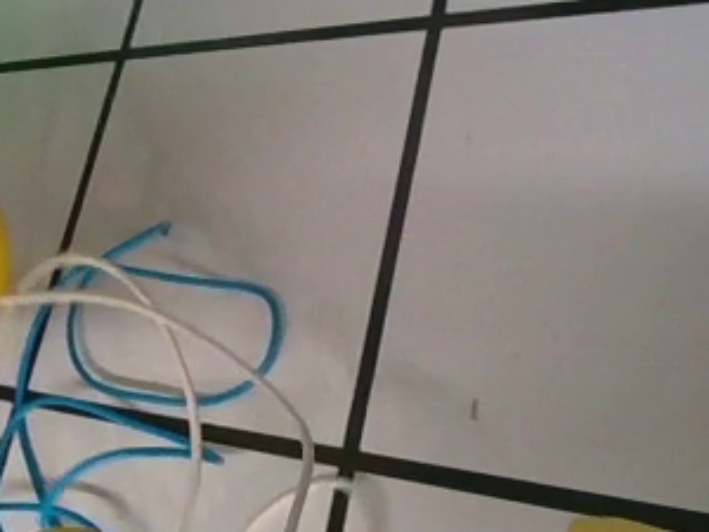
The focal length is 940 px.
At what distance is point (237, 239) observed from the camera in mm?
222

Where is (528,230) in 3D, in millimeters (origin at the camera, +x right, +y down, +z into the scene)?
(34, -7, 186)

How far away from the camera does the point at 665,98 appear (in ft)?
0.596

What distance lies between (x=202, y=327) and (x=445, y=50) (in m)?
0.085

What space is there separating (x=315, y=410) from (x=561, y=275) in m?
0.058

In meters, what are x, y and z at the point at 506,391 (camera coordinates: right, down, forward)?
(0.028, 0.023, 0.178)

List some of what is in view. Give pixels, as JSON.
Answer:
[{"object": "blue cable", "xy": [140, 396]}, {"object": "white cable", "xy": [263, 469]}]

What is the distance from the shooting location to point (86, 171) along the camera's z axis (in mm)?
256

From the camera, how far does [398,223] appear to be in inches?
7.94

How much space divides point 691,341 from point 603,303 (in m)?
0.017

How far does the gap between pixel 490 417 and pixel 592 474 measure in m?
0.021

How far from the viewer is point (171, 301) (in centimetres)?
22.6

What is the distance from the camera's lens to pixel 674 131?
0.586ft

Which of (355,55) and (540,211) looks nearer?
(540,211)

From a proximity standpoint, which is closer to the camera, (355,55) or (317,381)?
(317,381)

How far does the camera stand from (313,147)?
21.9cm

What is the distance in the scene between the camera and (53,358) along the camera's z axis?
0.238 m

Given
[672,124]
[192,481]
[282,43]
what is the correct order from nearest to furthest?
[672,124] → [192,481] → [282,43]
